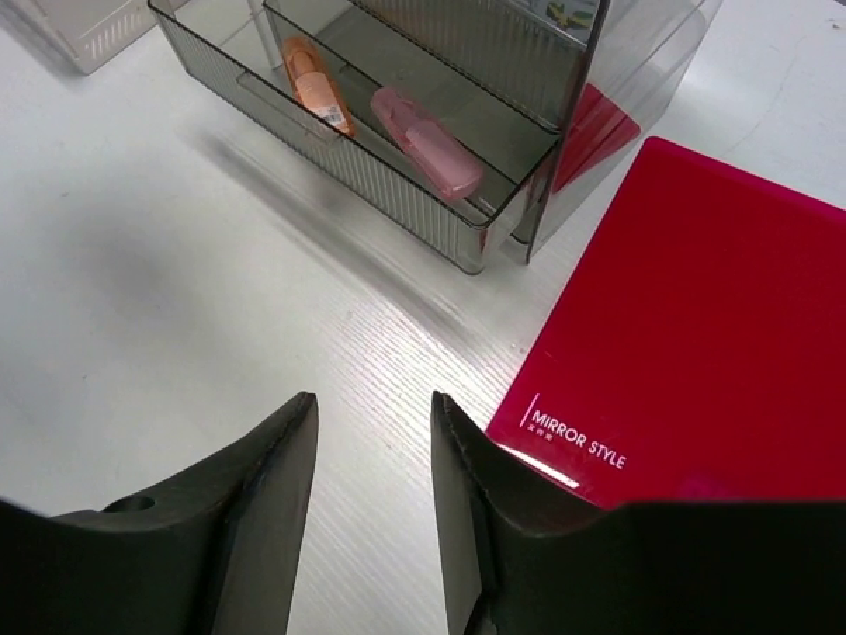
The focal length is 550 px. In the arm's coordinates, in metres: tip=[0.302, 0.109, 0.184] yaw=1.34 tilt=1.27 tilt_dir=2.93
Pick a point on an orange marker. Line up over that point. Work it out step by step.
Orange marker: at (314, 84)
Where the gripper would land: (406, 490)
Gap right in the picture: about -0.050 m
Gap up in the picture: about 0.220 m
Picture right, in the arm's axes = (cos(yaw), sin(yaw)) = (cos(1.34), sin(1.34)) = (0.229, 0.973)
Picture up, in the arm's axes = (-sin(yaw), cos(yaw)) = (-0.973, 0.229)
Move = gap right * picture right + gap up * picture up = -0.050 * (0.229, 0.973) + 0.220 * (-0.973, 0.229) = (-0.226, 0.002) m
New position = tip + move = (0.302, 0.109) + (-0.226, 0.002) = (0.076, 0.111) m
Distance to move = sqrt((-0.226)^2 + 0.002^2) = 0.226 m
Lined up already (within 0.02 m)? 0.226 >= 0.02, so no
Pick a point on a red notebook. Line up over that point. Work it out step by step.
Red notebook: at (682, 375)
Where the gripper would land: (406, 490)
Gap right in the picture: about 0.156 m
Gap up in the picture: about 0.060 m
Picture right, in the arm's axes = (cos(yaw), sin(yaw)) = (cos(1.34), sin(1.34)) = (0.229, 0.973)
Picture up, in the arm's axes = (-sin(yaw), cos(yaw)) = (-0.973, 0.229)
Move = gap right * picture right + gap up * picture up = 0.156 * (0.229, 0.973) + 0.060 * (-0.973, 0.229) = (-0.023, 0.166) m
New position = tip + move = (0.302, 0.109) + (-0.023, 0.166) = (0.279, 0.275) m
Distance to move = sqrt((-0.023)^2 + 0.166^2) = 0.168 m
Lined up already (within 0.02 m)? 0.168 >= 0.02, so no
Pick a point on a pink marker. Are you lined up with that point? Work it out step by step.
Pink marker: at (441, 158)
Where the gripper would land: (406, 490)
Gap right in the picture: about 0.023 m
Gap up in the picture: about 0.164 m
Picture right, in the arm's axes = (cos(yaw), sin(yaw)) = (cos(1.34), sin(1.34)) = (0.229, 0.973)
Picture up, in the arm's axes = (-sin(yaw), cos(yaw)) = (-0.973, 0.229)
Move = gap right * picture right + gap up * picture up = 0.023 * (0.229, 0.973) + 0.164 * (-0.973, 0.229) = (-0.154, 0.060) m
New position = tip + move = (0.302, 0.109) + (-0.154, 0.060) = (0.148, 0.169) m
Distance to move = sqrt((-0.154)^2 + 0.060^2) = 0.165 m
Lined up (within 0.02 m)? 0.165 >= 0.02, so no
